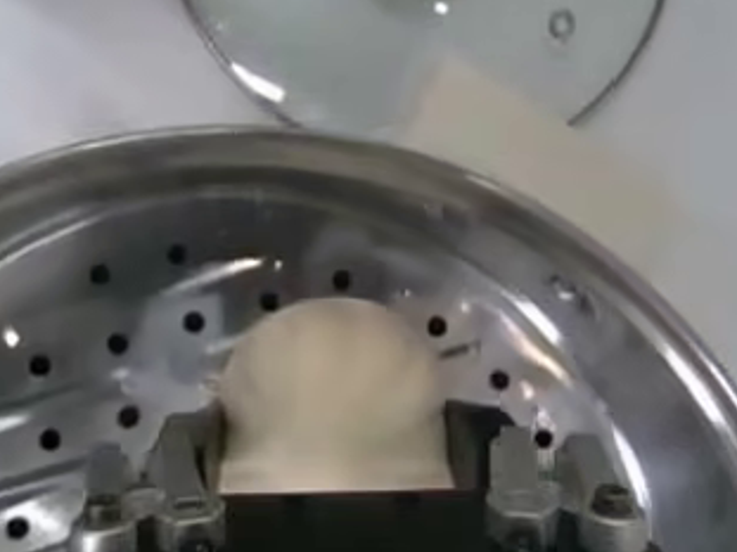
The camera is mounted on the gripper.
Let me know the depth of the baozi seen at (323,375).
A: 14 in B: 9 in C: 6 in
Answer: B
Is the spot at (686,221) at a shallower depth than the spot at (392,349)?
A: No B: Yes
Answer: A
Now determine: the spot at (247,382) or the spot at (107,17), which is farther from the camera?
A: the spot at (247,382) B: the spot at (107,17)
Answer: B
